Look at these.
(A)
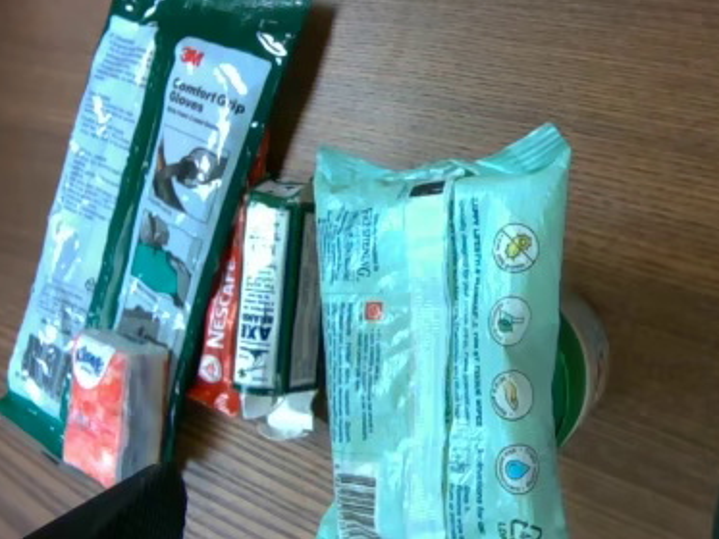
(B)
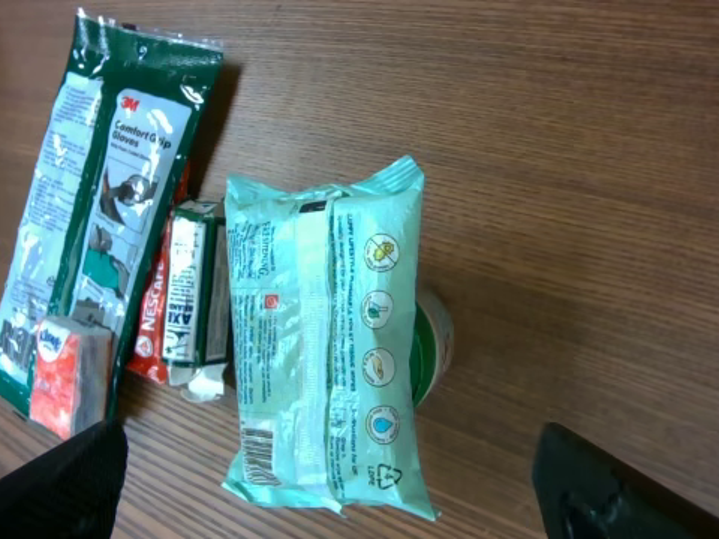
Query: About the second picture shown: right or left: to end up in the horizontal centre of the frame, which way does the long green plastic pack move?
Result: right
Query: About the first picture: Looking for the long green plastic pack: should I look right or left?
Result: left
